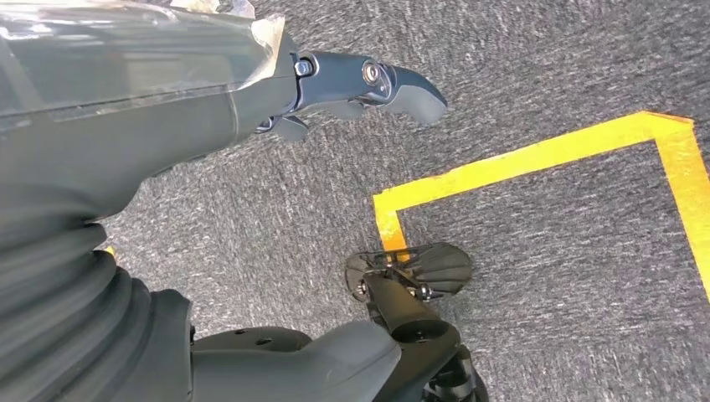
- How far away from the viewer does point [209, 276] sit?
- Around 674 millimeters.
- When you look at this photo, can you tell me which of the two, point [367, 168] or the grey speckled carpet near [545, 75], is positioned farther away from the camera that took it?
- That would be point [367, 168].
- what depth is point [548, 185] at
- Roughly 466 millimeters from the viewpoint.
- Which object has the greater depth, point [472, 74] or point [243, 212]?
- Point [243, 212] is further away.
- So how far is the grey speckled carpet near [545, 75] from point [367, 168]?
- Best guess: 263 millimeters.
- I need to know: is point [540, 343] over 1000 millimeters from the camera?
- no
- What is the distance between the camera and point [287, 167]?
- It's 583 millimeters away.
